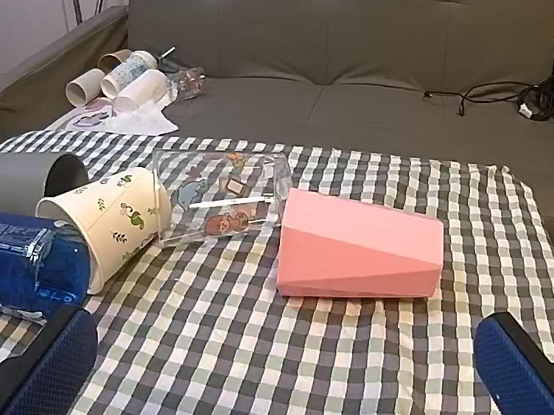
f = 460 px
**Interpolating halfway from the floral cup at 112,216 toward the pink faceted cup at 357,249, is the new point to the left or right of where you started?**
Right.

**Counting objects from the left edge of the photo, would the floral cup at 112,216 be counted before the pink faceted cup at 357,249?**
Yes.

